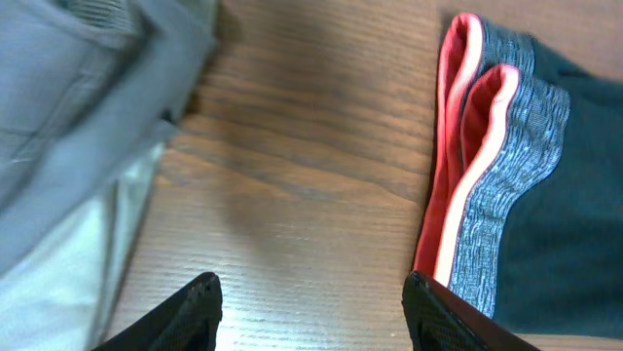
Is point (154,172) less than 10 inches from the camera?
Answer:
Yep.
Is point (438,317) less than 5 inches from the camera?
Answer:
Yep.
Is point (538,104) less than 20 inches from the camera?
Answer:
Yep.
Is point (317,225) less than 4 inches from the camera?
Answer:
Nope.
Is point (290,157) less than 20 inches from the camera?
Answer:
Yep.
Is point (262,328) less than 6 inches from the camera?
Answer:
Nope.
